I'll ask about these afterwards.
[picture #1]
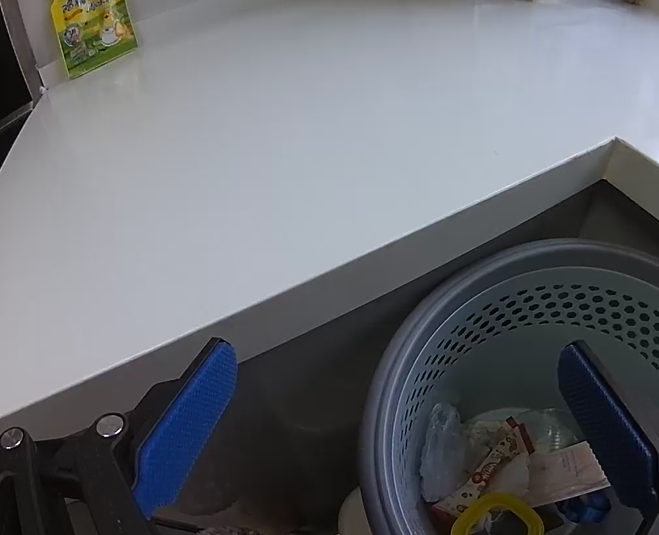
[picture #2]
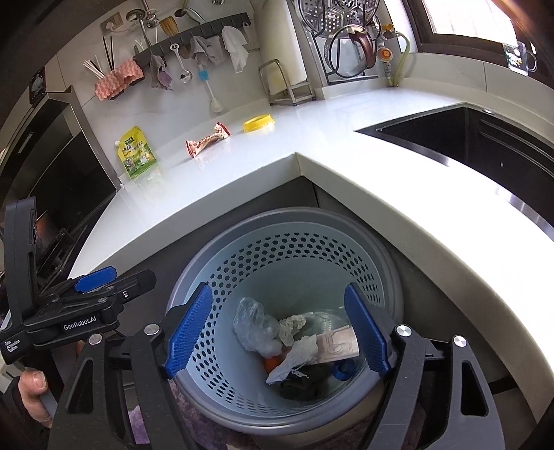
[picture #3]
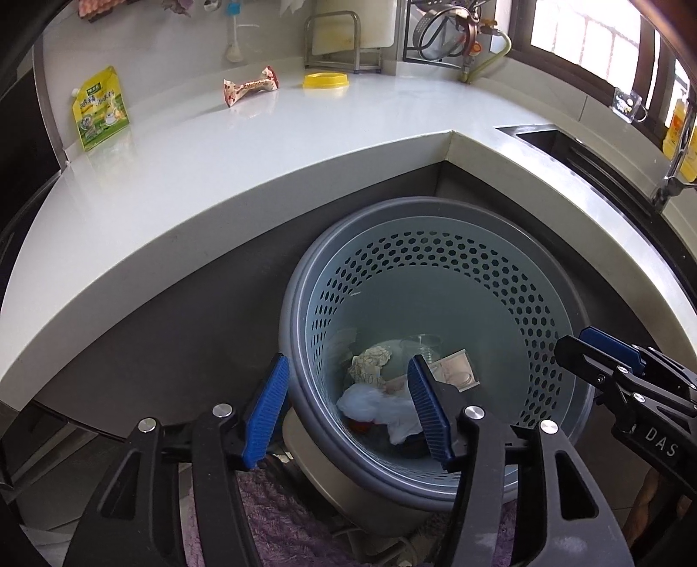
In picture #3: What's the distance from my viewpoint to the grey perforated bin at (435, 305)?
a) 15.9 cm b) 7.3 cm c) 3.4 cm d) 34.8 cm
d

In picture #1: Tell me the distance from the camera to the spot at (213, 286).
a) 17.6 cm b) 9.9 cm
a

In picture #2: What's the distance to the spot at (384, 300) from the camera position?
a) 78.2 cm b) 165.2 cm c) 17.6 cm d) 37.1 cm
c

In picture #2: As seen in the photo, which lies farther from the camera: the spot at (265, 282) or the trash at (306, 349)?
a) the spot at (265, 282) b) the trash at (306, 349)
a

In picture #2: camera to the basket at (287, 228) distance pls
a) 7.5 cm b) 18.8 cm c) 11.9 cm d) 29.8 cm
d

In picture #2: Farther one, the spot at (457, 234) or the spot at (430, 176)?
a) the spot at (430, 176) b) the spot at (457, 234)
a

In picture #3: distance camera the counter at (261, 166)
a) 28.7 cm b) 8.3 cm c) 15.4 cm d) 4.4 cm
c

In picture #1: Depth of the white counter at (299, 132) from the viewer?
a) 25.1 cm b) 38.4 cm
a

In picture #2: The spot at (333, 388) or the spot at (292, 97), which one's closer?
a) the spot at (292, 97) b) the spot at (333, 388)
b

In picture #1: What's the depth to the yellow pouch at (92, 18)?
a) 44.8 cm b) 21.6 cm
a

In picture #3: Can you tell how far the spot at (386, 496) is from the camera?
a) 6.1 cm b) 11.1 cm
b

